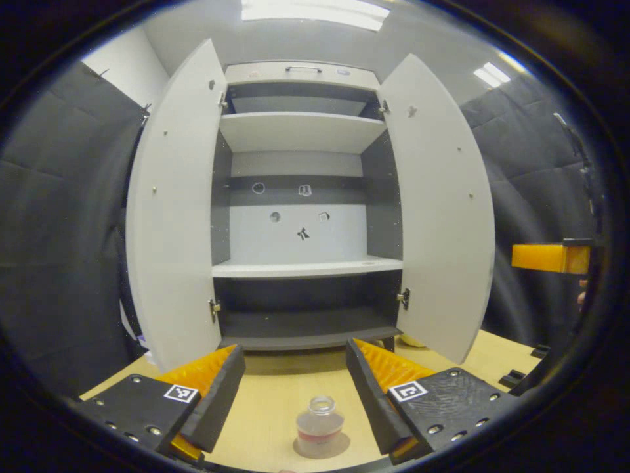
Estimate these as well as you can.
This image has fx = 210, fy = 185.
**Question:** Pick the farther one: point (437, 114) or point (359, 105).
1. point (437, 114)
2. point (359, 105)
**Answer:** 2

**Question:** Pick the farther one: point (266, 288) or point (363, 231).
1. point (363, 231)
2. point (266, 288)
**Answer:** 1

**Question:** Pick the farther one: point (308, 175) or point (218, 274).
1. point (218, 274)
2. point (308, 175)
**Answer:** 2

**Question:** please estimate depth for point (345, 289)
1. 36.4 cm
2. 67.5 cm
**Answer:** 2

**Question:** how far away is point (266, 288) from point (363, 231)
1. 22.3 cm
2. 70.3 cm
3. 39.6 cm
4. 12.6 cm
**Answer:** 3

